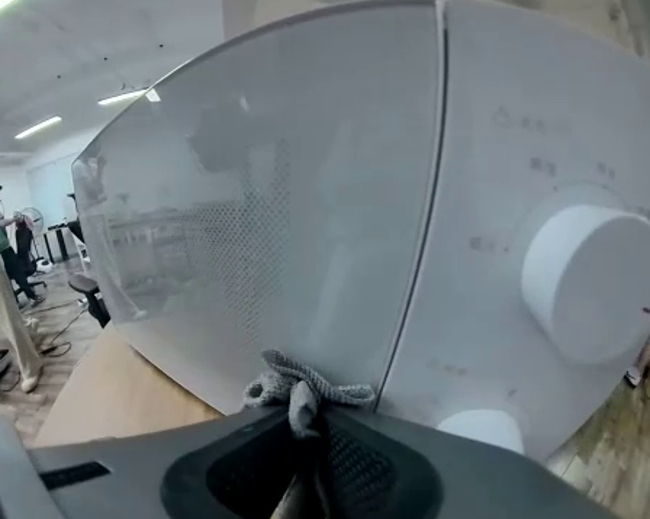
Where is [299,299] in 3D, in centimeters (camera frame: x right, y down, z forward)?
(-1.3, 2.0, 10.7)

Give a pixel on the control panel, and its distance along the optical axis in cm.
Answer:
(502,203), 6.9 cm

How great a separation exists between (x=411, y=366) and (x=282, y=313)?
0.071 meters

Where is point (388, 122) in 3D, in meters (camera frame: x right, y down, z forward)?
(0.023, -0.051, 0.077)

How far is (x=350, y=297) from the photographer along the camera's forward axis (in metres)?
0.099

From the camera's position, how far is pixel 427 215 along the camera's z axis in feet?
0.263

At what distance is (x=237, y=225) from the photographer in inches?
4.34

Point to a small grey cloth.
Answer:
(306,390)

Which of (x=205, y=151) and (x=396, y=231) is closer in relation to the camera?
(x=396, y=231)

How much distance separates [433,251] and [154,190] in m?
0.167

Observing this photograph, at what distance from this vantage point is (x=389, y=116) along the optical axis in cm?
7.6

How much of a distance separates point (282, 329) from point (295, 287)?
1.05 inches

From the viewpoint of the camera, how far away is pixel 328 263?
99 mm

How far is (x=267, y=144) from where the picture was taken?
0.097 metres

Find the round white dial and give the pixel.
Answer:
(589, 283)

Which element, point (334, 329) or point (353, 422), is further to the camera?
point (334, 329)

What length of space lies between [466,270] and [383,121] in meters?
0.064

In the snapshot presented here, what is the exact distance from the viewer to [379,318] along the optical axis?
0.316 feet

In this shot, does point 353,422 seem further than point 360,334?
No

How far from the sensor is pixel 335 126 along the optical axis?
8.4 cm
